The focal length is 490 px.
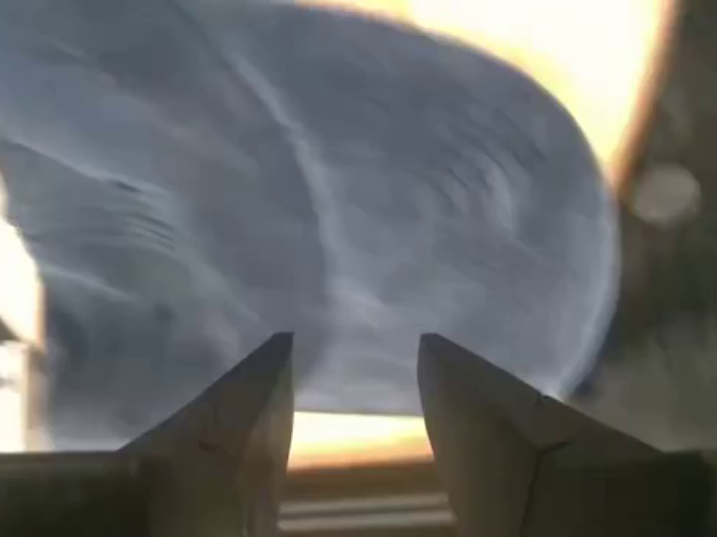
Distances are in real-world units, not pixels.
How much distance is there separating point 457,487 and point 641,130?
11.4cm

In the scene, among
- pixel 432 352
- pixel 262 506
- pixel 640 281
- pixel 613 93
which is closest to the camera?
pixel 262 506

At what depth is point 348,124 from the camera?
16.1cm

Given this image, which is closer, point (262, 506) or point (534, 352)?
point (262, 506)

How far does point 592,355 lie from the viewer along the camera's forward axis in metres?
0.18

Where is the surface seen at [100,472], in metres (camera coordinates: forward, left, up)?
(0.032, 0.018, -0.014)

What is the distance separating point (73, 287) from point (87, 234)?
27 millimetres

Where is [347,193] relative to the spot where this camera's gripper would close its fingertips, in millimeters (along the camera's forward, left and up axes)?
(65, 5, 46)

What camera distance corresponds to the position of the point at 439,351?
9.6 cm

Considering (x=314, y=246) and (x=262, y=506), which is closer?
(x=262, y=506)

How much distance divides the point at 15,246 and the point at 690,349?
25.7 centimetres

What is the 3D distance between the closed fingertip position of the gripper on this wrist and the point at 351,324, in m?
0.09

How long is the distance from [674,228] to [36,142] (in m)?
0.21

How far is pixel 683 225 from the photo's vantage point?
0.501ft

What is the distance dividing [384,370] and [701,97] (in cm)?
13.5

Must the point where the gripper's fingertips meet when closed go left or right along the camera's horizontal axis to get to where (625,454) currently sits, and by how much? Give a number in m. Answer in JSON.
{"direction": "right", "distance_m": 0.031}

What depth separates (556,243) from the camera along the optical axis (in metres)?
0.17

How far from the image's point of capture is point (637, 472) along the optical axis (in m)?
0.05

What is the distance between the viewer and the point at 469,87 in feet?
0.50

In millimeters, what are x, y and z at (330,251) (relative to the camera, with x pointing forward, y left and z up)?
(184, 11, 7)

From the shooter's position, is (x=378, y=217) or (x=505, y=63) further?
(x=378, y=217)

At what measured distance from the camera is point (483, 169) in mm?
165

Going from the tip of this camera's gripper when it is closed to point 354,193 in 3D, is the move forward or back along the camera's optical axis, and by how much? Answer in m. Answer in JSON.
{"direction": "forward", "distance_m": 0.064}

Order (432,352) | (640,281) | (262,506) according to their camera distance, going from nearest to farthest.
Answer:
1. (262,506)
2. (432,352)
3. (640,281)

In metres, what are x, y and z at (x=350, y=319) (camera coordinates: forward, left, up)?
(0.194, 0.004, -0.021)

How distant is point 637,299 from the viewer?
16.8 cm

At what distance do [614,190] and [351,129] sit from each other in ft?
0.27
